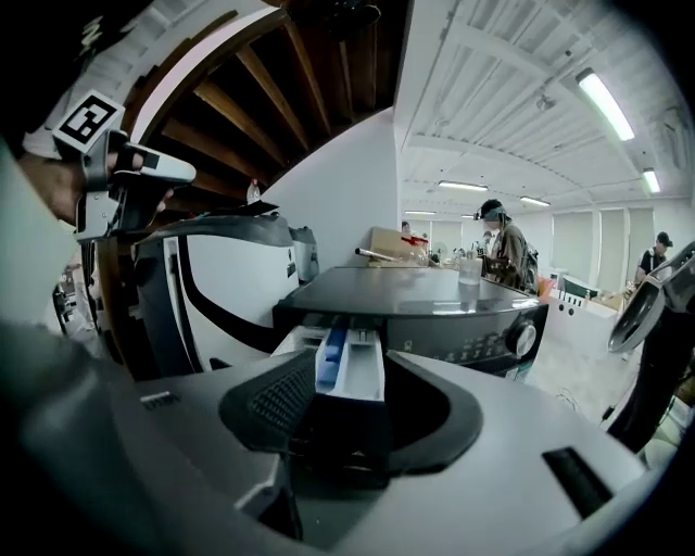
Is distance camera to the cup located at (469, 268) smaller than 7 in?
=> no
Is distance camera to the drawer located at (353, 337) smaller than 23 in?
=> yes
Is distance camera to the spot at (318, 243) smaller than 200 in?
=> yes
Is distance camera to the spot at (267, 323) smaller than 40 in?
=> yes
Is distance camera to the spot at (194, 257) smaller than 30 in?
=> yes
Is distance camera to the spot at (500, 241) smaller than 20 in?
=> no
